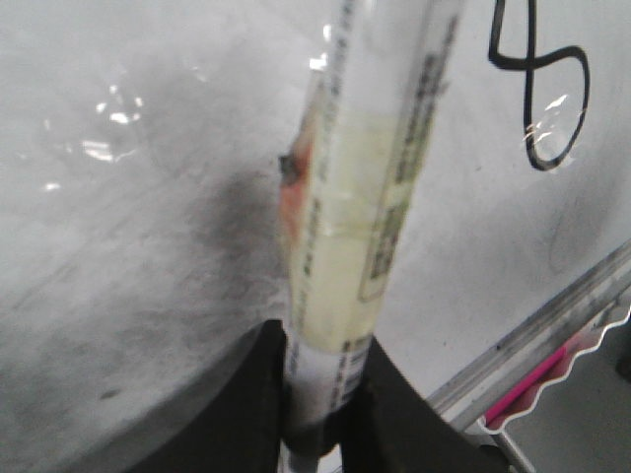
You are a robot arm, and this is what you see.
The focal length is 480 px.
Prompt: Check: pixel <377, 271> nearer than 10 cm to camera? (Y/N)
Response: Y

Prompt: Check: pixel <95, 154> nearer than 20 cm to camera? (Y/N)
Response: Y

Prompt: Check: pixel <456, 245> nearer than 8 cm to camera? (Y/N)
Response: N

